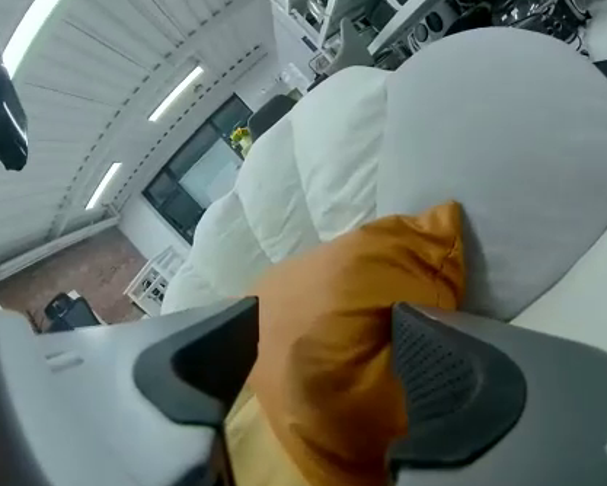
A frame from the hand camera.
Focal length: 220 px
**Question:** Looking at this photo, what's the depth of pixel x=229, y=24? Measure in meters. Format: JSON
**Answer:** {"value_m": 2.27}

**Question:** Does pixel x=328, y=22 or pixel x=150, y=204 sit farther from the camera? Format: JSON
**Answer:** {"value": "pixel x=150, y=204"}

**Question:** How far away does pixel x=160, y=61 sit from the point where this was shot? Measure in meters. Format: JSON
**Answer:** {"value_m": 2.21}

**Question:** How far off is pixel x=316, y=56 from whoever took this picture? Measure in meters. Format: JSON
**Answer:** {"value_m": 3.53}

